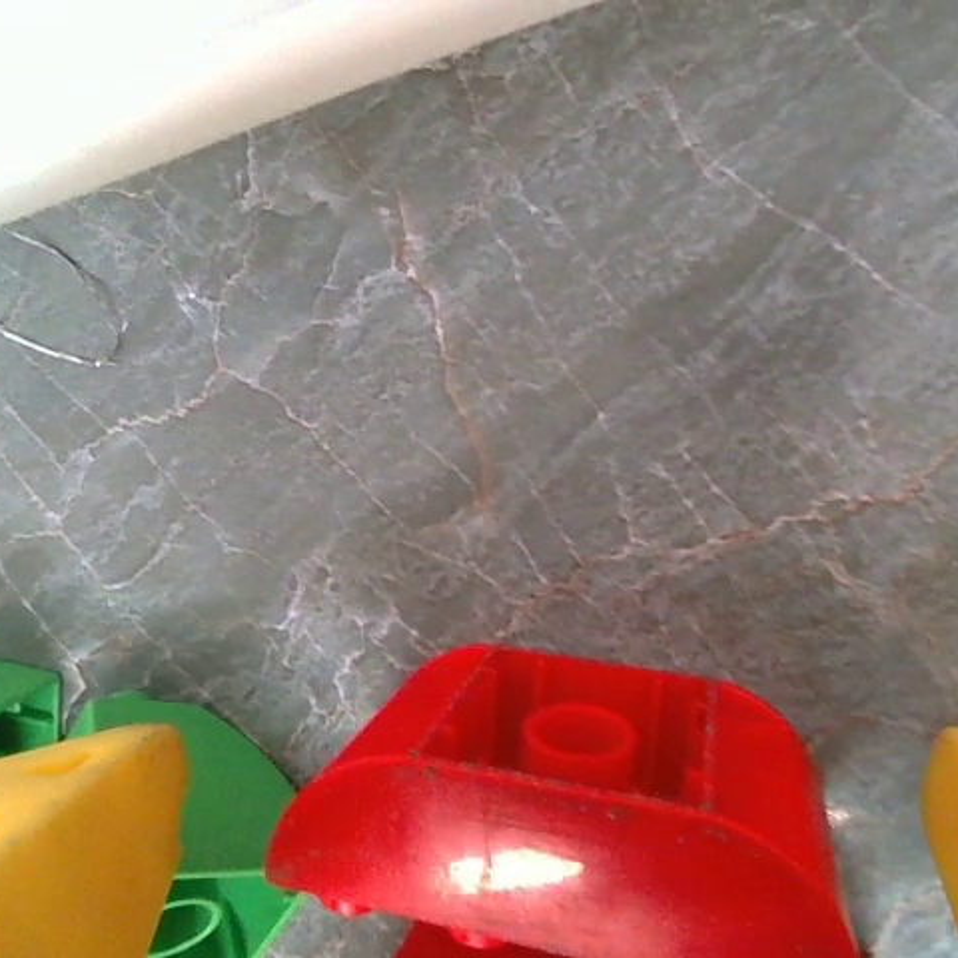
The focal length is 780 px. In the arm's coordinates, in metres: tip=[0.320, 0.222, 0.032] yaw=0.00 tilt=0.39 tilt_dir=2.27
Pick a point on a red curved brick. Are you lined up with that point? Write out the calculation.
Red curved brick: at (567, 801)
Spot straight below the gripper: (558, 766)
Error right in the image ~ 0.006 m
Error up in the image ~ 0.009 m, ignoring height (the point only appears below the landing spot because of the viewpoint)
Image right, in the arm's axes = (cos(yaw), sin(yaw)) = (cos(0.00), sin(0.00)) = (1.000, 0.000)
Image up, in the arm's axes = (-sin(yaw), cos(yaw)) = (0.000, 1.000)
Move = error right * image right + error up * image up = 0.006 * (1.000, 0.000) + 0.009 * (0.000, 1.000) = (0.006, 0.009) m
Goal = tip + move = (0.320, 0.222) + (0.006, 0.009) = (0.326, 0.231) m
Distance to move = sqrt(0.006**2 + 0.009**2) = 0.011 m
Lined up (within 0.02 m)? 0.011 < 0.02, so yes
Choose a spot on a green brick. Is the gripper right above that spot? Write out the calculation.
Green brick: at (210, 841)
Spot straight below the gripper: (558, 766)
Error right in the image ~ -0.046 m
Error up in the image ~ -0.015 m
Image right, in the arm's axes = (cos(yaw), sin(yaw)) = (cos(0.00), sin(0.00)) = (1.000, 0.000)
Image up, in the arm's axes = (-sin(yaw), cos(yaw)) = (0.000, 1.000)
Move = error right * image right + error up * image up = -0.046 * (1.000, 0.000) + (-0.015) * (0.000, 1.000) = (-0.046, -0.015) m
Goal = tip + move = (0.320, 0.222) + (-0.046, -0.015) = (0.274, 0.207) m
Distance to move = sqrt((-0.046)**2 + (-0.015)**2) = 0.048 m
Lined up (within 0.02 m)? 0.048 >= 0.02, so no
